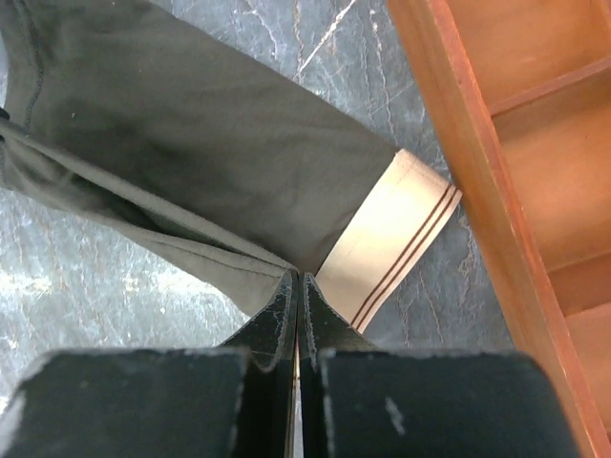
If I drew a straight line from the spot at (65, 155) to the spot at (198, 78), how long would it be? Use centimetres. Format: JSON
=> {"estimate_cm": 7.2}
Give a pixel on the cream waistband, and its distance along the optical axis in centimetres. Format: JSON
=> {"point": [391, 234], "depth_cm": 17.4}
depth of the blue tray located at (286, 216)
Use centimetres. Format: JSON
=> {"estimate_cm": null}
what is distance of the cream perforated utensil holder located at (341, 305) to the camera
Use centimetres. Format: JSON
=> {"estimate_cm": null}
